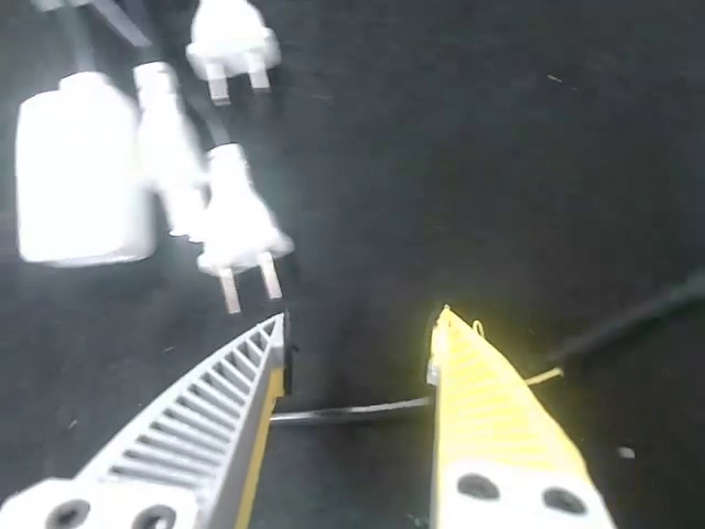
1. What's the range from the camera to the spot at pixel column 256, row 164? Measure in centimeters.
15.7 cm
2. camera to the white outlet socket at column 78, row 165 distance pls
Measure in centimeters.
14.0 cm
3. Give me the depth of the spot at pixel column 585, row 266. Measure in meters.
0.142 m
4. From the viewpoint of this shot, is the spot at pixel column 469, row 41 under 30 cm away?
yep
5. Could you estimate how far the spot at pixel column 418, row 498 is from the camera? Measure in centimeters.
13.2 cm
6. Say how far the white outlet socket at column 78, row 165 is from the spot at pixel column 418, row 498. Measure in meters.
0.129 m
